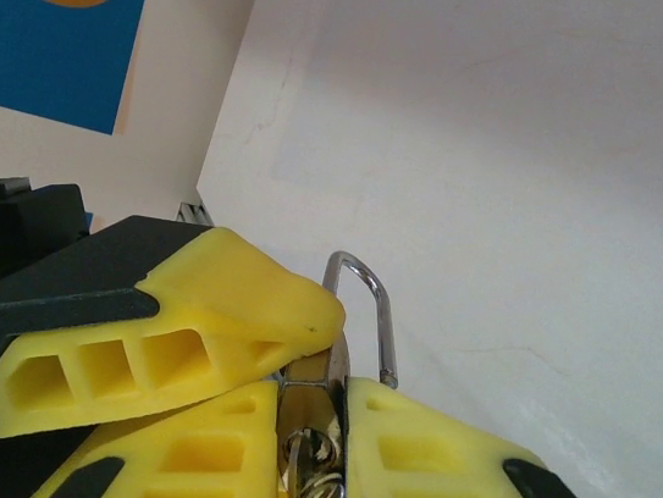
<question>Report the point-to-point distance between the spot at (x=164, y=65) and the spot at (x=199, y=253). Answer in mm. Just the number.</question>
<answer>643</answer>
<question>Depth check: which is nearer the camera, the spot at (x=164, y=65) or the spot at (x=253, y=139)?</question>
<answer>spot at (x=253, y=139)</answer>
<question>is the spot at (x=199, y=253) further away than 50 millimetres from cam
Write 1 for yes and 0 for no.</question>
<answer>1</answer>
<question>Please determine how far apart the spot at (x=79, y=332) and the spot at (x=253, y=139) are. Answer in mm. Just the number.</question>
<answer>473</answer>
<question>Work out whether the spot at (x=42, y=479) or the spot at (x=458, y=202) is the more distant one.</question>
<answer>spot at (x=458, y=202)</answer>
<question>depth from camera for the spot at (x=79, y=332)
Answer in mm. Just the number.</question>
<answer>81</answer>
